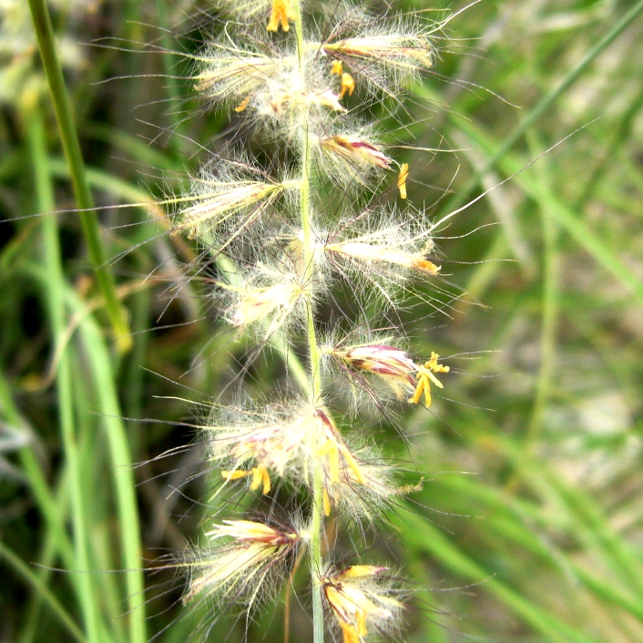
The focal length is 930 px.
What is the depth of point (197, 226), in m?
0.06
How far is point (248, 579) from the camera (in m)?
0.06
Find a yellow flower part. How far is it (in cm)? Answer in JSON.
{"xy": [381, 365], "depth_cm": 5.3}
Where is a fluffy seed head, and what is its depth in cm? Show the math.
Position in the image: (304, 455)
Edge pixels: (215, 430), (417, 488)
Apparent size = sqrt((417 - 215)^2 + (488 - 430)^2) = 210 px
Physical size: about 1.2 cm
Depth = focal length * physical size / apparent size = 930 * 1.2 / 210 = 5.3 cm
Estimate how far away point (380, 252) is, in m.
0.06
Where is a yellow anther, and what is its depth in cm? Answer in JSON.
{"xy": [426, 380], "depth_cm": 5.1}
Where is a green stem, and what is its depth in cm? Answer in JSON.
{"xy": [315, 384], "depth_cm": 5.2}
